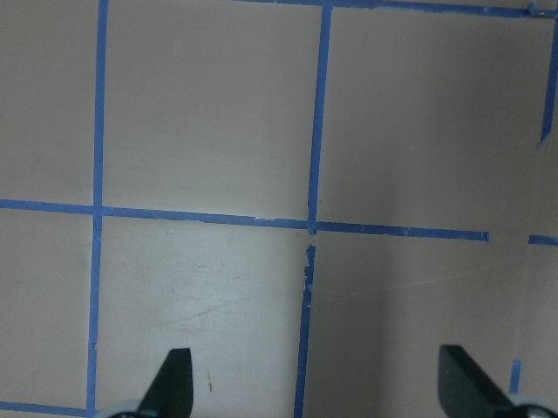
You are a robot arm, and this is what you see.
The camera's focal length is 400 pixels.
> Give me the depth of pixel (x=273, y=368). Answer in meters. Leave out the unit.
0.461
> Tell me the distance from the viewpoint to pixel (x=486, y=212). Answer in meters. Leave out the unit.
0.439
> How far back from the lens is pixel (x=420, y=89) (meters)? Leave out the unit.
0.432
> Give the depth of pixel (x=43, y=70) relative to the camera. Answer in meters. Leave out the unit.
0.441
